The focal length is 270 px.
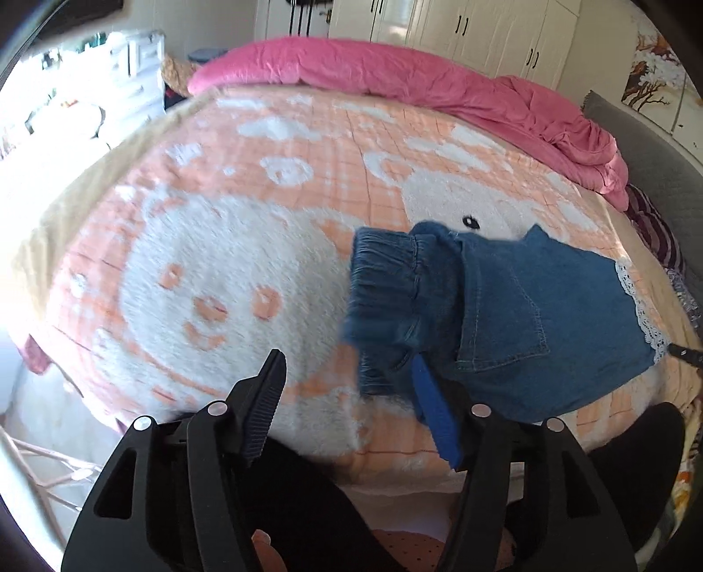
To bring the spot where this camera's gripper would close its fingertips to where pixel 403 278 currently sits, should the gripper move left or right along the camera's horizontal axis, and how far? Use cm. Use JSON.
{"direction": "right", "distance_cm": 3.1}

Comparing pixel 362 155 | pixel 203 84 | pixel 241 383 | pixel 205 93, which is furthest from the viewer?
pixel 203 84

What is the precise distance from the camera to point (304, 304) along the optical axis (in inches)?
7.69

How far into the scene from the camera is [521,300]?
20.7cm

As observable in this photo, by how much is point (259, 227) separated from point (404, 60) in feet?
2.65

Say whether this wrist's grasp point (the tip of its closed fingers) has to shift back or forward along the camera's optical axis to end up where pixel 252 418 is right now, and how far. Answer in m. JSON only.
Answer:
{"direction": "back", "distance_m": 0.059}

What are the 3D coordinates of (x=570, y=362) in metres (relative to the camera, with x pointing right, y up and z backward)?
(0.207, -0.068, -0.182)

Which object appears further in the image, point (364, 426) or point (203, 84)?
point (203, 84)

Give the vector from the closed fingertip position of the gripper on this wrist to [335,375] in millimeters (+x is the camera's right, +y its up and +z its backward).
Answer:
(-9, -22, -44)

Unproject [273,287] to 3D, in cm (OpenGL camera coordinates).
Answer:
(-5.7, 0.2, -19.9)

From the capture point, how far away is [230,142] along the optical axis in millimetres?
337

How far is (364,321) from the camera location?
0.465 ft

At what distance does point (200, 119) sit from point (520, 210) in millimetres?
613

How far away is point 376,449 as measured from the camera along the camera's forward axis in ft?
0.52

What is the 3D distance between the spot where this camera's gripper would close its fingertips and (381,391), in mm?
42

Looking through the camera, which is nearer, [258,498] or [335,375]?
[258,498]

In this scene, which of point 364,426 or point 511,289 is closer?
point 364,426

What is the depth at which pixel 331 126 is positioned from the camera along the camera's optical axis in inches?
16.54

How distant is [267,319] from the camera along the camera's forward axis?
0.18 m

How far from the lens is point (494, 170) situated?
1.432ft

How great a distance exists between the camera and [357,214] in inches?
10.65

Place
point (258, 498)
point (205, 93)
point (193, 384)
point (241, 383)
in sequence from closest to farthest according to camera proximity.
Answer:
point (241, 383) < point (258, 498) < point (193, 384) < point (205, 93)

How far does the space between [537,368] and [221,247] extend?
0.29 m

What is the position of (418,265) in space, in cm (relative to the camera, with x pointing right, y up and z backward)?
(4.3, 1.5, -16.2)

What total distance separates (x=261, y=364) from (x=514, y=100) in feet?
3.62

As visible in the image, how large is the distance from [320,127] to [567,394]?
0.51 metres

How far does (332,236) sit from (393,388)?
0.478ft
